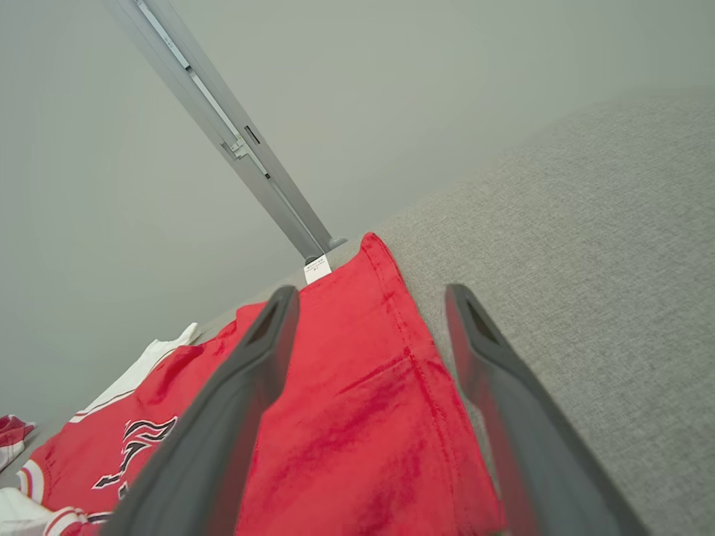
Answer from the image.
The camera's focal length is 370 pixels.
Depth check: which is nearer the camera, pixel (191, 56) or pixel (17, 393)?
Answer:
pixel (191, 56)
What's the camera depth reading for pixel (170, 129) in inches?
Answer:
21.6
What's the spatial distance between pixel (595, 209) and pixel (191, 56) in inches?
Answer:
20.8
